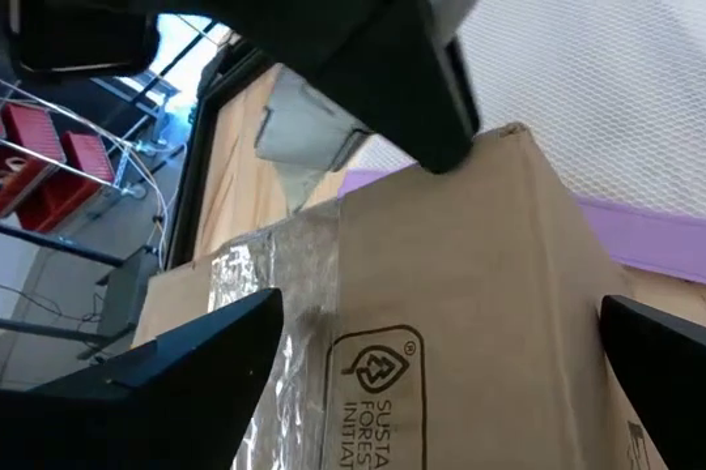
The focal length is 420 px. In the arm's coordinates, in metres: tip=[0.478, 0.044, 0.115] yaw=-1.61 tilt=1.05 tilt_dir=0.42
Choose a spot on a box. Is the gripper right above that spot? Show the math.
Box: at (479, 261)
Going straight down, the gripper lands at: (442, 312)
Error right in the picture ~ 0.019 m
Error up in the picture ~ 0.004 m
Picture right, in the arm's axes = (cos(yaw), sin(yaw)) = (cos(-1.61), sin(-1.61)) = (-0.039, -0.999)
Picture up, in the arm's axes = (-sin(yaw), cos(yaw)) = (0.999, -0.039)
Move = error right * picture right + error up * picture up = 0.019 * (-0.039, -0.999) + 0.004 * (0.999, -0.039) = (0.003, -0.019) m
Target = tip + move = (0.478, 0.044) + (0.003, -0.019) = (0.481, 0.025) m
Length of the move = sqrt(0.003**2 + (-0.019)**2) = 0.019 m
Lined up (within 0.02 m)? 0.019 < 0.02, so yes
